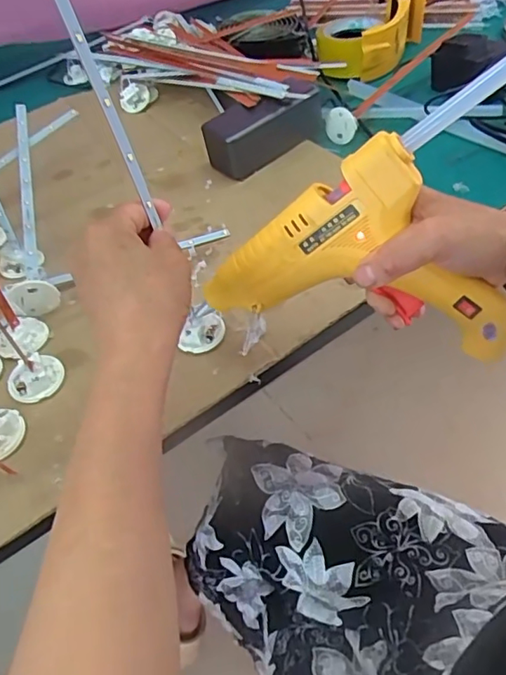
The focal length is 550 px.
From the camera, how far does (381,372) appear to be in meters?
1.222

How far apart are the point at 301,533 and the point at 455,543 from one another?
0.132m

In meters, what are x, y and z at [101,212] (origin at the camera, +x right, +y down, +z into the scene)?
(-0.153, -0.127, 0.551)

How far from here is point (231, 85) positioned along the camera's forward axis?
611mm

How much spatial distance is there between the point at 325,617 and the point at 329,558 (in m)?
0.044

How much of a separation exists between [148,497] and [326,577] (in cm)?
29.8

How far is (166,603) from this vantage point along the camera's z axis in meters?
0.220

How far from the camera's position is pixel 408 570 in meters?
0.449

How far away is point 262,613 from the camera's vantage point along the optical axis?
56.6cm

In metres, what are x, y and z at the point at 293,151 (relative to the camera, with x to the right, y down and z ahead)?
(0.044, -0.206, 0.590)

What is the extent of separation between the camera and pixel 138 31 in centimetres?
70.1

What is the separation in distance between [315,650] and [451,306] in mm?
312

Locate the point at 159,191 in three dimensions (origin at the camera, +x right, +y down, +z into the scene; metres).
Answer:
(-0.096, -0.152, 0.561)

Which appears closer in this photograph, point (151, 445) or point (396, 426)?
point (151, 445)

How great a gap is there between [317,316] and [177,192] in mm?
226

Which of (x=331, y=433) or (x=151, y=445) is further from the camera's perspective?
(x=331, y=433)

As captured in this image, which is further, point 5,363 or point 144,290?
point 5,363

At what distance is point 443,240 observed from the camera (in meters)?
0.307

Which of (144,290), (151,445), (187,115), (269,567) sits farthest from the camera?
(187,115)

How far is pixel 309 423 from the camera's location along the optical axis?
122.8 cm

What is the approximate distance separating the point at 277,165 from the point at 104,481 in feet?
1.438

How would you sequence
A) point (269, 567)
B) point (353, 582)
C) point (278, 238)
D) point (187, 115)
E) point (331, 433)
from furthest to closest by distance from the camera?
point (331, 433), point (187, 115), point (269, 567), point (353, 582), point (278, 238)

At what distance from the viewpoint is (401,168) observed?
1.002 feet
